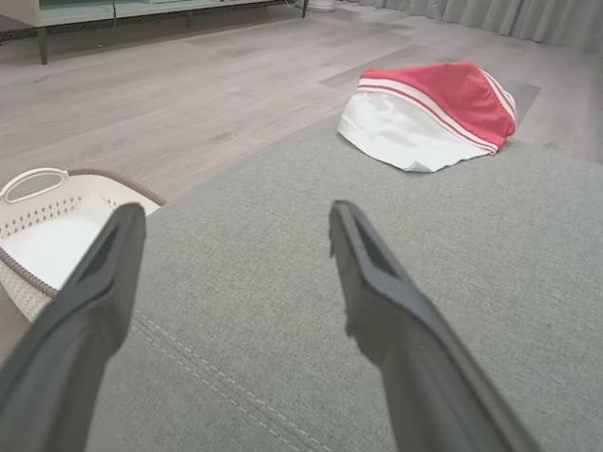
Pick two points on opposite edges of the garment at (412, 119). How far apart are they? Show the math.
True size ≈ 19.9 cm
Edges: (339, 126), (515, 110)
Size in the image = √((515 - 339)² + (126 - 110)²) = 177 px
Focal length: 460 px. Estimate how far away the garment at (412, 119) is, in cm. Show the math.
Depth = focal length × true size / size in the image = 460 × 19.9 / 177 = 51.7 cm
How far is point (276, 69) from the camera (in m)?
1.980
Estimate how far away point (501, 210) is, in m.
0.365
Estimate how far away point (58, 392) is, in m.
0.064
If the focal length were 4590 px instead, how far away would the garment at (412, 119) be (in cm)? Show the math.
Depth = focal length × true size / size in the image = 4590 × 19.9 / 177 = 516.1 cm
